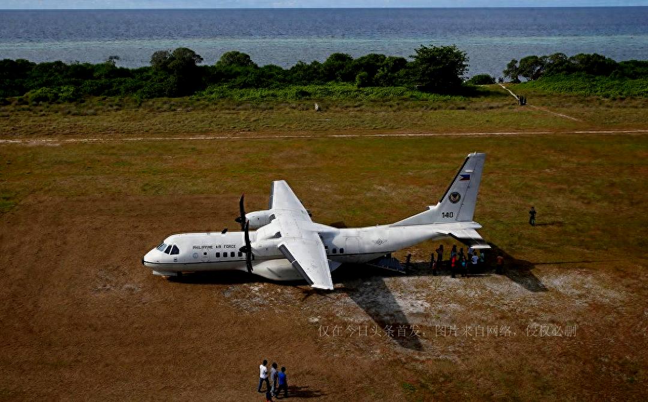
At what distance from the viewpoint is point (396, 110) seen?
71750 millimetres

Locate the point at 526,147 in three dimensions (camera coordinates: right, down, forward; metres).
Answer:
(21.42, -5.62, 53.03)

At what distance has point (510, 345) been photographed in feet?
74.4

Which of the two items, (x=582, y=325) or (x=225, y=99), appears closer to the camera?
(x=582, y=325)

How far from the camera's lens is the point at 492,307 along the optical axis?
83.8ft

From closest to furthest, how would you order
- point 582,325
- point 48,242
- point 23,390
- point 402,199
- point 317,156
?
point 23,390
point 582,325
point 48,242
point 402,199
point 317,156

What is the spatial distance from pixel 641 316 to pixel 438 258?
10198mm

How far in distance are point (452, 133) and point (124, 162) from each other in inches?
1439

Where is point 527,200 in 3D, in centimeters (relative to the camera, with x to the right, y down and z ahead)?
(1598, -2, 3934)

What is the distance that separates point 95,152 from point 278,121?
22.8 m

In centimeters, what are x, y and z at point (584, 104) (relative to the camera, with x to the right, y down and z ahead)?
(3857, -1434, 7419)

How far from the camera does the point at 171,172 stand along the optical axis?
4559cm

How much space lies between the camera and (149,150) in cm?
5191

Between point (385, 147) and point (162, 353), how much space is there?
36.6 meters

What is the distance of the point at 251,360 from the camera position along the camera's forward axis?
2178cm

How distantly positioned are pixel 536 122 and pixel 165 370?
57036mm

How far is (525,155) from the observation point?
166 ft

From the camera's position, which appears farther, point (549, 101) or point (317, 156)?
point (549, 101)

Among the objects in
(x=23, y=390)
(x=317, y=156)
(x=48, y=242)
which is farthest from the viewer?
(x=317, y=156)

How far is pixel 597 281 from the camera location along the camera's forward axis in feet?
91.0

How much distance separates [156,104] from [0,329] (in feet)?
176

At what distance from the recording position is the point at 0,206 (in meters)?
37.8
